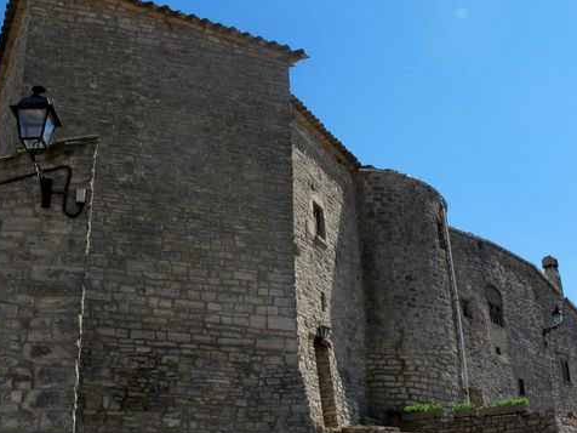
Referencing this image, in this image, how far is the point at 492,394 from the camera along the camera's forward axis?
20.2m

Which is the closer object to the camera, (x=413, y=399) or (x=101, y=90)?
(x=101, y=90)

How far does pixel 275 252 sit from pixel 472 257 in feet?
31.9

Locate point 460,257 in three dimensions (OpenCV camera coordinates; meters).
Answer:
(4.51, 1.08, 21.14)

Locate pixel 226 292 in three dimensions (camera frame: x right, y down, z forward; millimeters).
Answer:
(-990, 1216, 12904)

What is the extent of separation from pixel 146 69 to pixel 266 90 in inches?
89.6

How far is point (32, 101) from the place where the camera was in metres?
7.78

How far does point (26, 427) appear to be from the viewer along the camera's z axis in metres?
7.09

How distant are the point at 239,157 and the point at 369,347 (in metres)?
5.52

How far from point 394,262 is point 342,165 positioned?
2479mm

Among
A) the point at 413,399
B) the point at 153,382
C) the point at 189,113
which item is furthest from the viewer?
the point at 413,399

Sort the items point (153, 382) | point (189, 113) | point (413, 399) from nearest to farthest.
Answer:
point (153, 382)
point (189, 113)
point (413, 399)

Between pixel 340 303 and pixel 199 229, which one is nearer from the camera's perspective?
pixel 199 229

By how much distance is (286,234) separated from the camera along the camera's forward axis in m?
13.9

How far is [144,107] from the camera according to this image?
1368cm

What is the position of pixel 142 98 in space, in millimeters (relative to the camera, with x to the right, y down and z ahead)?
(-2433, -1958, 13720)

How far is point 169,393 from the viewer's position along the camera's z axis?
1184 centimetres

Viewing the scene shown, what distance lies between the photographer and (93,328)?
38.7 ft

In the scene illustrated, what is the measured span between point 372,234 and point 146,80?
677cm

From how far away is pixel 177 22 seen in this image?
1461 centimetres

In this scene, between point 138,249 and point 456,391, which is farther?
point 456,391

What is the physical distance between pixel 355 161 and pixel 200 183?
19.5 ft

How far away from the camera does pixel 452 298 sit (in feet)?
63.0
